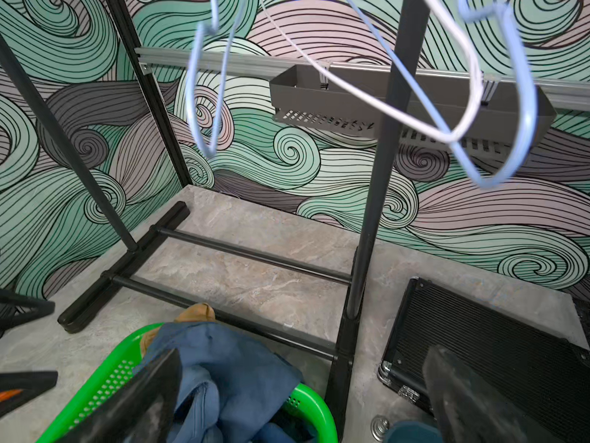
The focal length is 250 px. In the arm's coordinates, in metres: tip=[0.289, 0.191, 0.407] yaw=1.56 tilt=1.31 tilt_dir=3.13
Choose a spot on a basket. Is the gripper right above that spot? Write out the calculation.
Basket: pixel (305, 405)
Where the gripper would land: below the image
Error right in the image ≈ 0.002 m
Error up in the image ≈ 0.065 m
Image right, in the arm's axes = (cos(yaw), sin(yaw)) = (cos(1.56), sin(1.56)) = (0.011, 1.000)
Image up, in the arm's axes = (-sin(yaw), cos(yaw)) = (-1.000, 0.011)
Move = error right * image right + error up * image up = 0.002 * (0.011, 1.000) + 0.065 * (-1.000, 0.011) = (-0.065, 0.003) m
New position = tip + move = (0.289, 0.191) + (-0.065, 0.003) = (0.224, 0.194) m
Length of the move = sqrt((-0.065)^2 + 0.003^2) = 0.065 m
Lined up (within 0.02 m)? 0.065 >= 0.02, so no
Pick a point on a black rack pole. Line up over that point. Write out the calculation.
Black rack pole: pixel (369, 231)
Where the gripper would land: below the image
Error right in the image ≈ 0.093 m
Error up in the image ≈ 0.207 m
Image right, in the arm's axes = (cos(yaw), sin(yaw)) = (cos(1.56), sin(1.56)) = (0.011, 1.000)
Image up, in the arm's axes = (-sin(yaw), cos(yaw)) = (-1.000, 0.011)
Move = error right * image right + error up * image up = 0.093 * (0.011, 1.000) + 0.207 * (-1.000, 0.011) = (-0.206, 0.095) m
New position = tip + move = (0.289, 0.191) + (-0.206, 0.095) = (0.083, 0.286) m
Length of the move = sqrt((-0.206)^2 + 0.095^2) = 0.227 m
Lined up before the move (within 0.02 m)? 0.227 >= 0.02, so no
